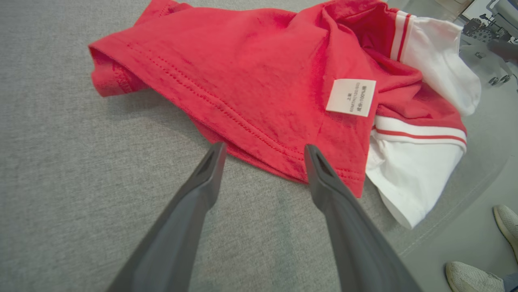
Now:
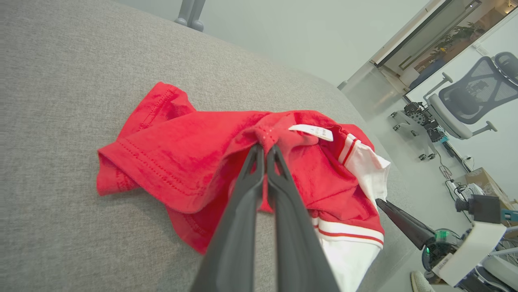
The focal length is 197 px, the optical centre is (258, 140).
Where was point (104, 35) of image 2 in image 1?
out of view
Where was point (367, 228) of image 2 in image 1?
[444, 126]
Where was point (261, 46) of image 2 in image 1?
out of view
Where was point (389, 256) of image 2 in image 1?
[473, 171]
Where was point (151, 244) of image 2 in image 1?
[175, 154]
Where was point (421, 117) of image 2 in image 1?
[486, 34]
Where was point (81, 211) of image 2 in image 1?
[95, 126]
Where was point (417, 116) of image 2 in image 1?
[481, 34]
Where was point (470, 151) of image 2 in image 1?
out of view
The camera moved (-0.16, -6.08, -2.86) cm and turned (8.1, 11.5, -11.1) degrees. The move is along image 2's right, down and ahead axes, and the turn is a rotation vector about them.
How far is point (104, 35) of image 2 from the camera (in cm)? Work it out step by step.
Match in image 1: out of view, so can't triangulate
Depth by eye ≈ 21.4 cm
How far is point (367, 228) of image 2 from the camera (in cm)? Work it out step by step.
Match in image 1: (444, 126)
Lens distortion: too large to triangulate
Depth by eye ≈ 23.0 cm
